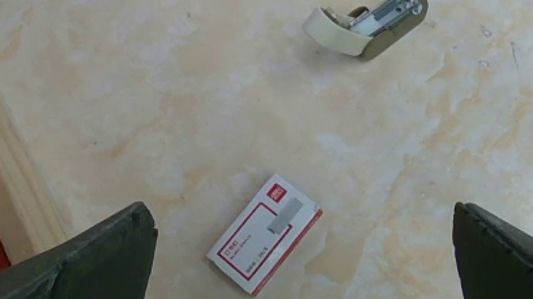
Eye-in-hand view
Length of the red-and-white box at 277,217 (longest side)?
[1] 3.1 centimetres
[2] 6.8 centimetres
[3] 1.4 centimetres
2
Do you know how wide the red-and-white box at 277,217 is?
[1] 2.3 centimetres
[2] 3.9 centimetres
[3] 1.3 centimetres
2
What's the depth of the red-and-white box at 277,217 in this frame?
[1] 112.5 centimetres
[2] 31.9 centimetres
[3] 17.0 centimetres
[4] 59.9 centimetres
2
